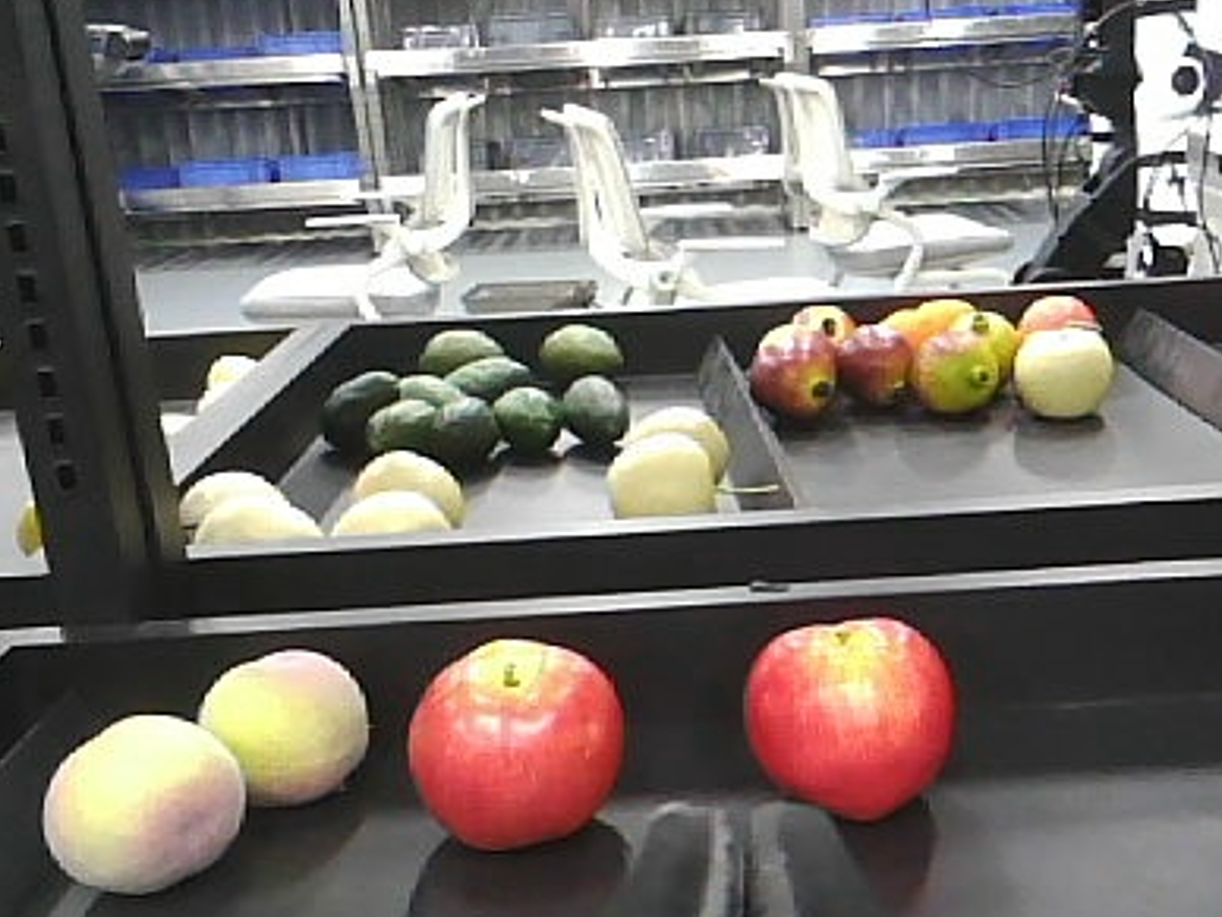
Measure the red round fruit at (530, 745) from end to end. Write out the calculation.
Actual span: about 9.5 cm
Opposite edges: (407, 745), (622, 745)
Span in the image = 622 - 407 = 215 px
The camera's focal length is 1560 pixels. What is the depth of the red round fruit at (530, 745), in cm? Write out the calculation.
Distance = focal length * actual span / span in the image = 1560 * 9.5 / 215 = 68.9 cm
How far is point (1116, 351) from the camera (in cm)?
157.5
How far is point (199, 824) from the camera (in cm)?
68.4
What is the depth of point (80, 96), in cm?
79.7
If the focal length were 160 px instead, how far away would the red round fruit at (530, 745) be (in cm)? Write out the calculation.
Distance = focal length * actual span / span in the image = 160 * 9.5 / 215 = 7.1 cm
